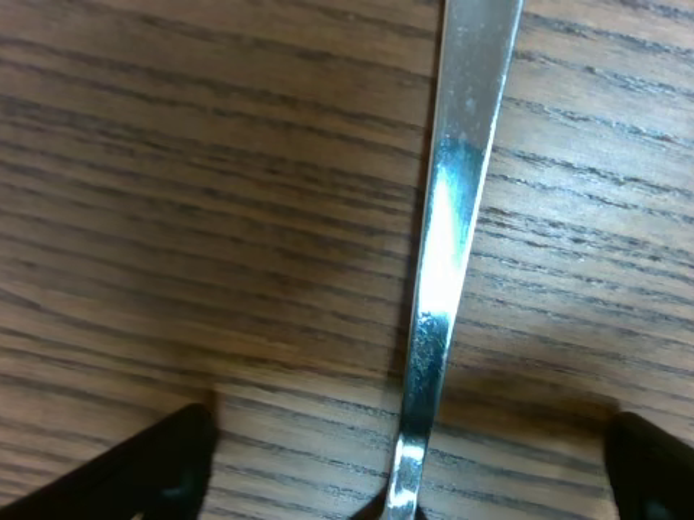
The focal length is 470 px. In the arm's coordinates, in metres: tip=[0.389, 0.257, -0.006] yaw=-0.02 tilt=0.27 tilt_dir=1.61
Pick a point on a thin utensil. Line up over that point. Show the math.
Thin utensil: at (479, 20)
Spot straight below the gripper: (407, 427)
Gap right in the picture ≈ 0.011 m
Gap up in the picture ≈ 0.076 m
Picture right, in the arm's axes = (cos(yaw), sin(yaw)) = (cos(-0.02), sin(-0.02)) = (1.000, -0.020)
Picture up, in the arm's axes = (-sin(yaw), cos(yaw)) = (0.020, 1.000)
Move = gap right × picture right + gap up × picture up = 0.011 × (1.000, -0.020) + 0.076 × (0.020, 1.000) = (0.013, 0.076) m
Target = tip + move = (0.389, 0.257) + (0.013, 0.076) = (0.402, 0.333) m
Length of the move = √(0.013² + 0.076²) = 0.077 m
Already lined up (within 0.02 m)? 0.077 ≥ 0.02, so no
